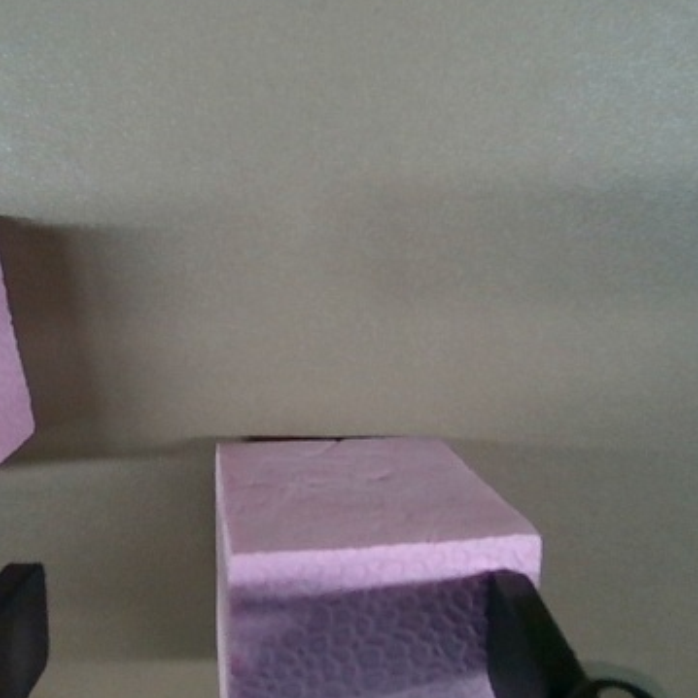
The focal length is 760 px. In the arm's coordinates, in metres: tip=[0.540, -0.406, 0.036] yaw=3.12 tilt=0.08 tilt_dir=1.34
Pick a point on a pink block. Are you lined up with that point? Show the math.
Pink block: at (358, 545)
Going straight down, the gripper lands at: (267, 610)
Error right in the image ≈ 0.019 m
Error up in the image ≈ 0.024 m
Image right, in the arm's axes = (cos(yaw), sin(yaw)) = (cos(3.12), sin(3.12)) = (-1.000, 0.022)
Image up, in the arm's axes = (-sin(yaw), cos(yaw)) = (-0.022, -1.000)
Move = error right * image right + error up * image up = 0.019 * (-1.000, 0.022) + 0.024 * (-0.022, -1.000) = (-0.020, -0.024) m
New position = tip + move = (0.540, -0.406) + (-0.020, -0.024) = (0.520, -0.430) m
Length of the move = sqrt((-0.020)^2 + (-0.024)^2) = 0.031 m
Lined up (within 0.02 m)? 0.031 >= 0.02, so no
